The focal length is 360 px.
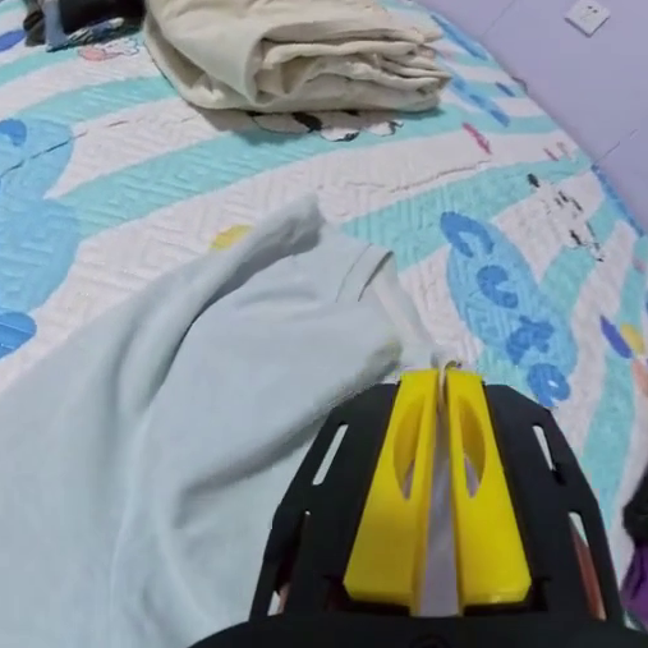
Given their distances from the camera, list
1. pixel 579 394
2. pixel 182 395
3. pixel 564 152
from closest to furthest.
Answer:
pixel 182 395, pixel 579 394, pixel 564 152

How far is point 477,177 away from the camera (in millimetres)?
432

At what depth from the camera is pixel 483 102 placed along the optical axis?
65.3cm

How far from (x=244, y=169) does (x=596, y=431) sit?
41.6cm

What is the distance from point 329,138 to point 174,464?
0.323m

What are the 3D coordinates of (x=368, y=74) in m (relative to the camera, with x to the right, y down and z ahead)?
(0.027, -0.254, 0.326)

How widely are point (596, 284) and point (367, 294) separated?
0.425 m

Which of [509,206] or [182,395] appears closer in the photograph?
[182,395]

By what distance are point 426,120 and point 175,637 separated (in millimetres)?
576

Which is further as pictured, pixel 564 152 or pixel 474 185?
pixel 564 152

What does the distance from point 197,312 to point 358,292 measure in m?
0.113

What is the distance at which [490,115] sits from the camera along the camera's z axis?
0.615 metres

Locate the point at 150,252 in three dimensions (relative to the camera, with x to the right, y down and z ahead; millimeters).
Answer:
(-117, -49, 235)

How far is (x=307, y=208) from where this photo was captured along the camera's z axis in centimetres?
26.1

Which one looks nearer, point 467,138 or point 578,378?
point 578,378

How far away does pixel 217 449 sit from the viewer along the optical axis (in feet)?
0.550

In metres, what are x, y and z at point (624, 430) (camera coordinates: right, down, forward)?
(0.332, 0.114, 0.293)

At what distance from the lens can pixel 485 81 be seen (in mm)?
762

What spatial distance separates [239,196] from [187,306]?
4.73 inches

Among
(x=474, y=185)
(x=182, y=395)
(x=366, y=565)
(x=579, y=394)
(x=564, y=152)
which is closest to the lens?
(x=366, y=565)

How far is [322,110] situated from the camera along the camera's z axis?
377 millimetres

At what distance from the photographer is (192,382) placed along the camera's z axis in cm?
18.7

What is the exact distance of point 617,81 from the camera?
0.686 metres
